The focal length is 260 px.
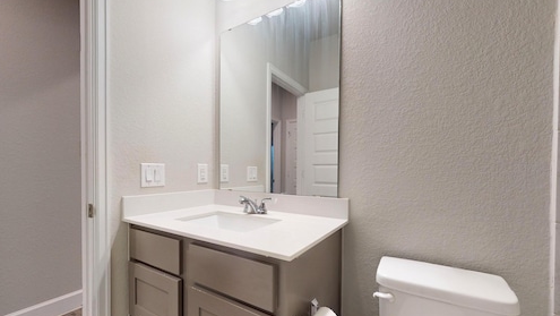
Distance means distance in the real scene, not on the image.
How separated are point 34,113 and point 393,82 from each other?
7.43ft

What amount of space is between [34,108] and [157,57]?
1073 mm

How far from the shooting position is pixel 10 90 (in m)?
1.75

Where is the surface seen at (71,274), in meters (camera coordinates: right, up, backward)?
(-1.58, -0.90, -2.01)

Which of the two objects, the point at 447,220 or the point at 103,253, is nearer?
the point at 447,220

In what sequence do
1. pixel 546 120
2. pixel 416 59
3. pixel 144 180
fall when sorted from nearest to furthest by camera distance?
pixel 546 120 → pixel 416 59 → pixel 144 180

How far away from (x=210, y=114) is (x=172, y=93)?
0.28m

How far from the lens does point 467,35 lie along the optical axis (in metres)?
1.03

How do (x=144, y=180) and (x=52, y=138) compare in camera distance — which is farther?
(x=52, y=138)

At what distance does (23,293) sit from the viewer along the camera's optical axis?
1.77 m

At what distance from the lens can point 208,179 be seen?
1727 mm

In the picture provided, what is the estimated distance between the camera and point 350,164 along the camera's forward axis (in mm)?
1268

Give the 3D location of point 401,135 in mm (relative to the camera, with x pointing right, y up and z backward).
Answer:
(538, 97, -1143)

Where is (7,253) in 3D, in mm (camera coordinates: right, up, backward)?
(-1746, -617, -1717)

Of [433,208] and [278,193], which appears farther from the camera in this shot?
[278,193]

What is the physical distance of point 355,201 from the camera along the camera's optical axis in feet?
4.08

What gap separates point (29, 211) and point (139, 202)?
1096 millimetres

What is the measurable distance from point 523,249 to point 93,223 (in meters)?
1.76

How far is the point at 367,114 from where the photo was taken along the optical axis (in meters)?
1.23

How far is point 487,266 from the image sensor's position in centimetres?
95

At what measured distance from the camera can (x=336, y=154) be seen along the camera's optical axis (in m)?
1.30

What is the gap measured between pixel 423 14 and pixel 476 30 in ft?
0.72

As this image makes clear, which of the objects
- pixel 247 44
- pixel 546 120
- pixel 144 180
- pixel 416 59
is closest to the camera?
pixel 546 120
